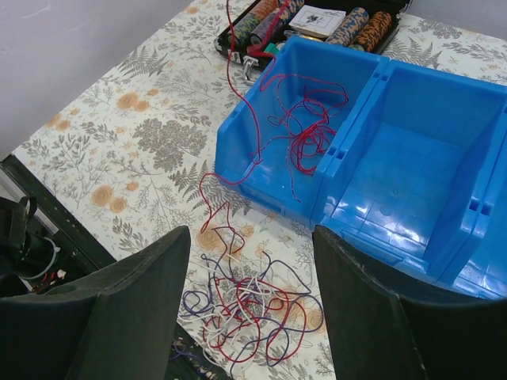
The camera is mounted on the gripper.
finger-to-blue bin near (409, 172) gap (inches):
15.1
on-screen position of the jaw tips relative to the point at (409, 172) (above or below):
below
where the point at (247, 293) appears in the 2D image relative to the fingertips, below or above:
below
